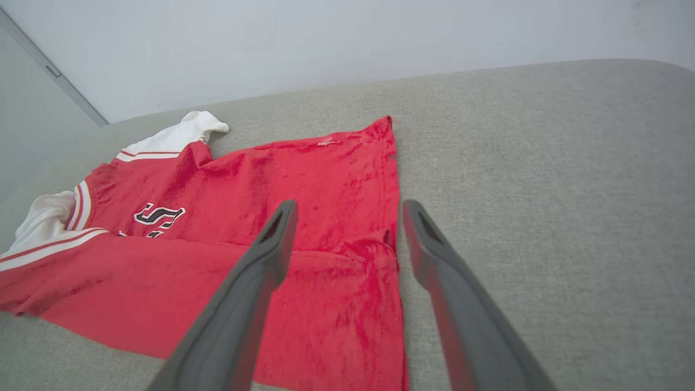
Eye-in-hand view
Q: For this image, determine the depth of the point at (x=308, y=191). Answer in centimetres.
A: 25.4 cm.
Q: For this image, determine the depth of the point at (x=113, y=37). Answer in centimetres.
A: 64.9 cm.
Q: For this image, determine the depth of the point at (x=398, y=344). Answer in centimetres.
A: 15.5 cm.
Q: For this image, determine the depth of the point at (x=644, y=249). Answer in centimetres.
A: 16.4 cm.
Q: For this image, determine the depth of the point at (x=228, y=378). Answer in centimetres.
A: 5.4 cm.
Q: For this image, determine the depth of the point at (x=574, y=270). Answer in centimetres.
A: 16.6 cm.
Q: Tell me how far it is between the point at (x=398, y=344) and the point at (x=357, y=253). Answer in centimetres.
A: 6.3 cm.
